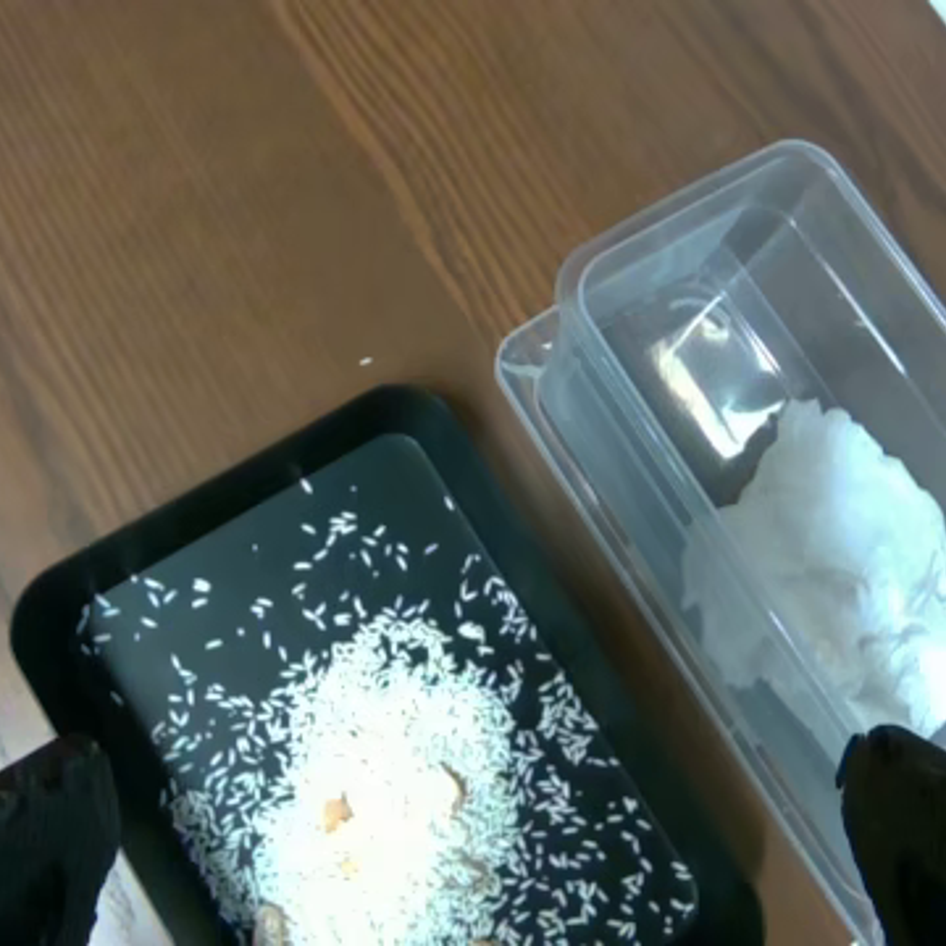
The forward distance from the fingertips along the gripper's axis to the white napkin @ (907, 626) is 23 cm.
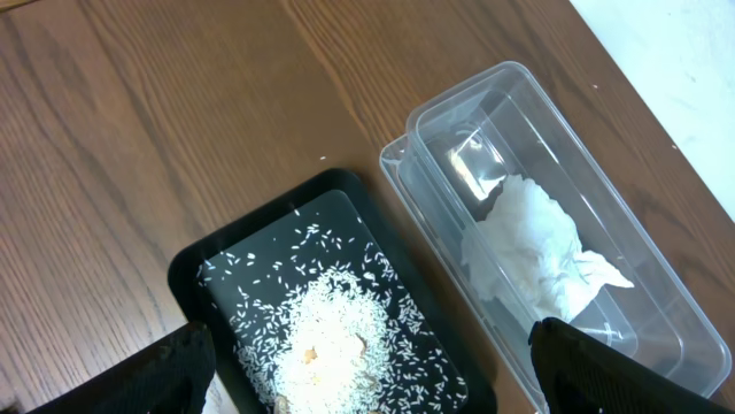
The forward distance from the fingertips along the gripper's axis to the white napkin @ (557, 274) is 23 cm.
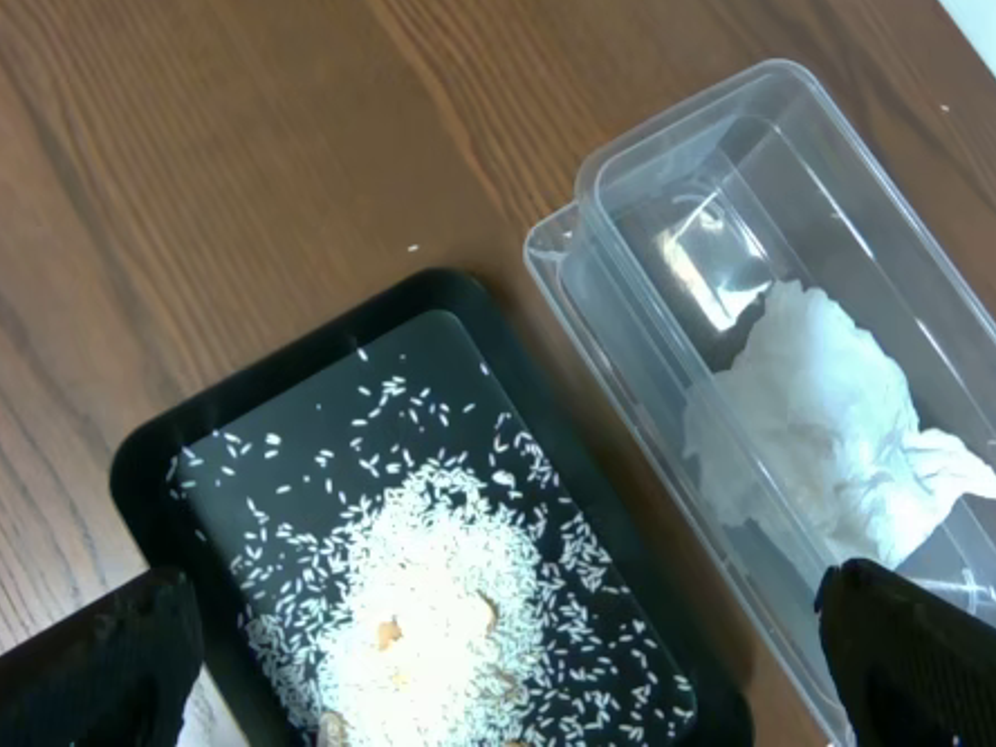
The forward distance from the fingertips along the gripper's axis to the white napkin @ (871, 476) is 23 cm.
